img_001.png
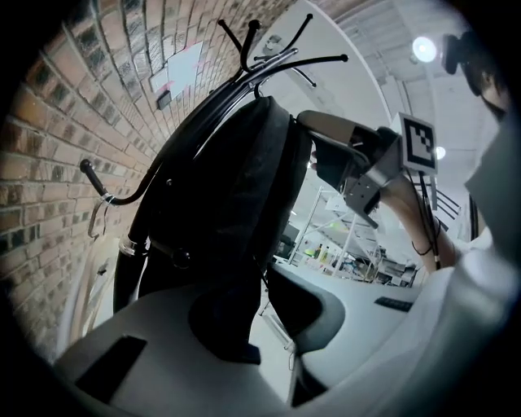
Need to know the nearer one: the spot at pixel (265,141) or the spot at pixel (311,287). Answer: spot at pixel (311,287)
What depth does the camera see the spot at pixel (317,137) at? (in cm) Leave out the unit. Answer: 14.0
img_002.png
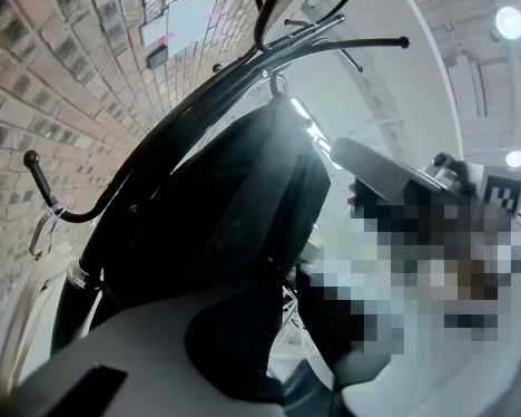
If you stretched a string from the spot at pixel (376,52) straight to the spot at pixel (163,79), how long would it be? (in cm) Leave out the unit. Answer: 159.1
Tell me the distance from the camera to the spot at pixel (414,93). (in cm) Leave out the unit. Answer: 89.3
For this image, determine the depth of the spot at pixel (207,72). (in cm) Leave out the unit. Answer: 93.8
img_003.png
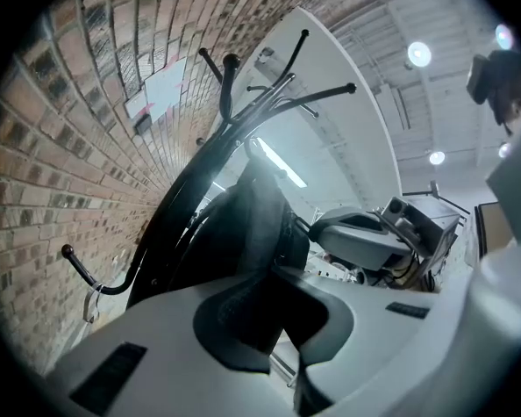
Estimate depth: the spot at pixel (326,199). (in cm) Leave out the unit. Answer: 287.4
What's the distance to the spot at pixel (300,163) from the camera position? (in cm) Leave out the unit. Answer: 226.1
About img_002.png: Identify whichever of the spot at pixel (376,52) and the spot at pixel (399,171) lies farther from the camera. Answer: spot at pixel (376,52)
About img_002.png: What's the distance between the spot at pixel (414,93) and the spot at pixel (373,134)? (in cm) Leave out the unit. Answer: 73.1
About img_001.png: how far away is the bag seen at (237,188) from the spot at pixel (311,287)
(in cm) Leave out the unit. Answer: 9.5
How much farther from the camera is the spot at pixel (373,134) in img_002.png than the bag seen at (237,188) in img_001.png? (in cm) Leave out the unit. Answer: 150.7
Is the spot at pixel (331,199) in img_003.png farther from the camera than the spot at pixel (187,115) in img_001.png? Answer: yes
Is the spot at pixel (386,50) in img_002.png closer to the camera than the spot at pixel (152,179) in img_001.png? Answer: no
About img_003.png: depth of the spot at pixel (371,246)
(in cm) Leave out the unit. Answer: 8.7
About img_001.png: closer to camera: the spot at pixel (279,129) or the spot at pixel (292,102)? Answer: spot at pixel (279,129)
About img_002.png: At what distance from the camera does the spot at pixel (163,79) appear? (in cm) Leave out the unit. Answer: 62.5
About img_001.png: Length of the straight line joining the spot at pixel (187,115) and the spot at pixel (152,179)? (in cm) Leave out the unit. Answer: 104.4
